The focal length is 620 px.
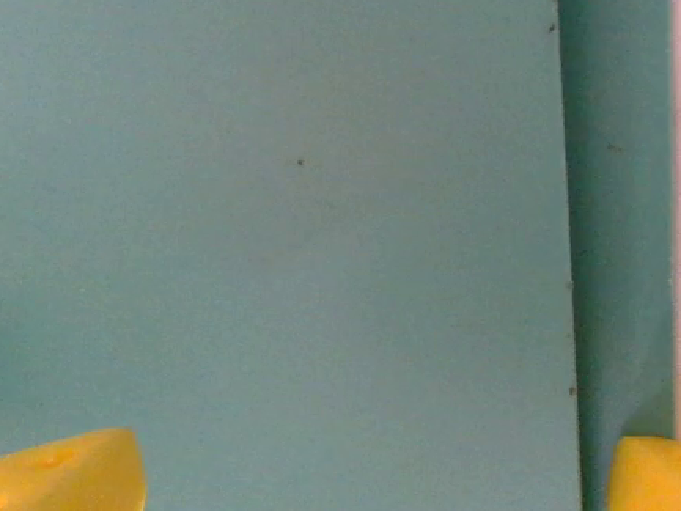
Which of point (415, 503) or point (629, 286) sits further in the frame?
point (415, 503)

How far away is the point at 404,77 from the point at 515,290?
35 mm

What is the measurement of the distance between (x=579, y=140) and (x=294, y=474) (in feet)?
0.282

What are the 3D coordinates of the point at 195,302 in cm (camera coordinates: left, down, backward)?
(2.9, 0.9, -12.9)

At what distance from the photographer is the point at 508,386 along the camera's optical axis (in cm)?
9.3

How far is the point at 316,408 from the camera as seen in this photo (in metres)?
0.118

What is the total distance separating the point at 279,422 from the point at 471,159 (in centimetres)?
6.8

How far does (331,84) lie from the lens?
0.314ft

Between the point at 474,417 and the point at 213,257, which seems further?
the point at 213,257

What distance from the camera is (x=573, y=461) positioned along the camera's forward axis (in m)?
0.091

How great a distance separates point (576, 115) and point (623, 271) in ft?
0.071

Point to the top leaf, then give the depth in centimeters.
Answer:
(265,156), 10.7 centimeters

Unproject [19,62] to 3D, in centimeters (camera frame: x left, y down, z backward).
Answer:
(7.0, -4.2, -13.6)

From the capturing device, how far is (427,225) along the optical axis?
0.094m

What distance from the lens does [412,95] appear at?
89mm

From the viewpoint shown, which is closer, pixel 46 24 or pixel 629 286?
pixel 629 286

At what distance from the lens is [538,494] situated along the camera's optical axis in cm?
9.6

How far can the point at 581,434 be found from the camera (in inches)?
3.61
